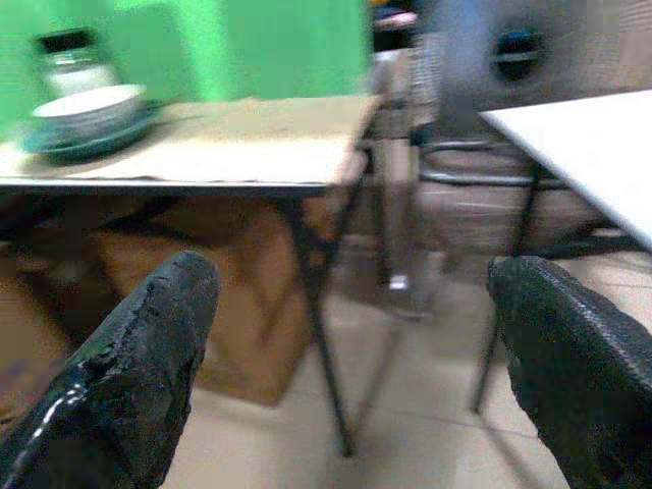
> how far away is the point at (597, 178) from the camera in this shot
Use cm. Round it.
approximately 41 centimeters
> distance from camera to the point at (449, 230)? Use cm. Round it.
approximately 94 centimeters
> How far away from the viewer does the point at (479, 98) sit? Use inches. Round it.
approximately 35 inches
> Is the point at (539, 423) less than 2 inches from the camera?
no
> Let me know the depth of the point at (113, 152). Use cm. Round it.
approximately 65 centimeters
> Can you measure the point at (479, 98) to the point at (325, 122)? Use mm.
approximately 445 millimeters
